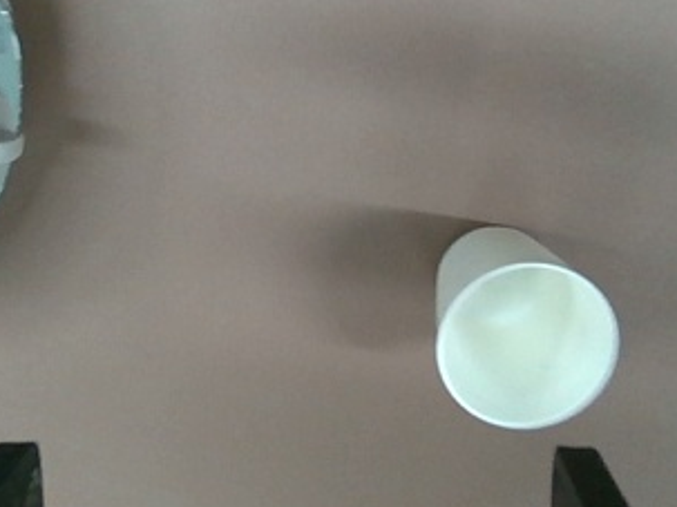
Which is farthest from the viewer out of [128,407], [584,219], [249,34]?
[128,407]

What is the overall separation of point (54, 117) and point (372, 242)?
0.169 meters

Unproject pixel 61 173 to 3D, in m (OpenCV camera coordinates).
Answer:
(-0.137, -0.040, 0.429)

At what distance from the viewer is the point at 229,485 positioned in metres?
0.492

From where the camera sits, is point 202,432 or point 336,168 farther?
point 202,432

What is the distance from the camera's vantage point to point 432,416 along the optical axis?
479mm

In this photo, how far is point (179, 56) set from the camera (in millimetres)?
410

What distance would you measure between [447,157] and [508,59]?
5.7 centimetres

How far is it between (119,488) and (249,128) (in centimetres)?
21.5

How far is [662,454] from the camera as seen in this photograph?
19.29 inches

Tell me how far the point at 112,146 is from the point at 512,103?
0.198 metres

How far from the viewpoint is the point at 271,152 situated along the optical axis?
427 mm

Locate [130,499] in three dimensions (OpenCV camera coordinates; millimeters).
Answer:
(-114, 134, 494)

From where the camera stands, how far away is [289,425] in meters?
0.480

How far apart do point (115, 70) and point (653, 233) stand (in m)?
0.283

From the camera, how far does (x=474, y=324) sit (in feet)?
1.279

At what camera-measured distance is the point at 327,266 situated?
17.66 inches

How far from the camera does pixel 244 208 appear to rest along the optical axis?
1.435 ft

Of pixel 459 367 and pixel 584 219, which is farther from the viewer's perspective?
pixel 584 219

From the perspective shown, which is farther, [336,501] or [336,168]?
[336,501]

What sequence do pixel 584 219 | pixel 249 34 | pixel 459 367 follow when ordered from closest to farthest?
pixel 459 367, pixel 249 34, pixel 584 219

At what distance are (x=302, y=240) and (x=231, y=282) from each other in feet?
0.142

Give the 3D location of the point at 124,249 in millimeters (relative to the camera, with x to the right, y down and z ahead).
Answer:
(-109, -3, 443)
